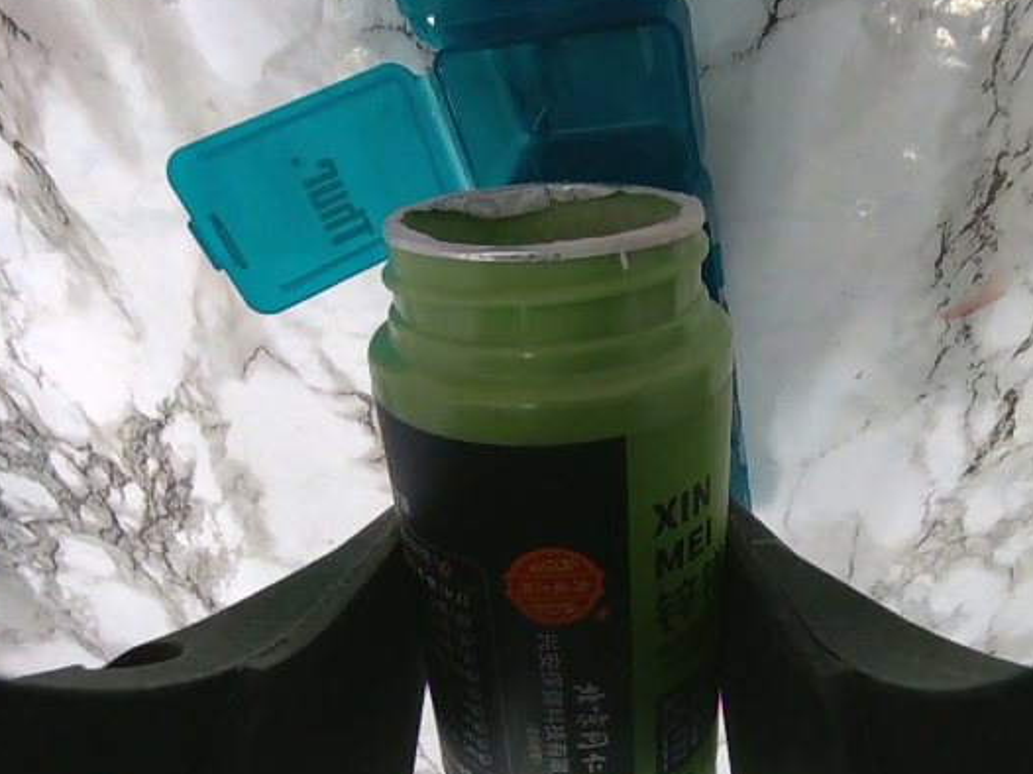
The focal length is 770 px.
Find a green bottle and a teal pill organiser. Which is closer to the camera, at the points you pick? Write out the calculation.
Green bottle: pixel (546, 376), depth ~ 8.6 cm
Teal pill organiser: pixel (566, 91), depth ~ 11.8 cm
Compare the depths: 8.6 < 11.8
Closer: green bottle
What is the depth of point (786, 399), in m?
0.183
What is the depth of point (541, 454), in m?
0.087
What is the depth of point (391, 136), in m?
0.118
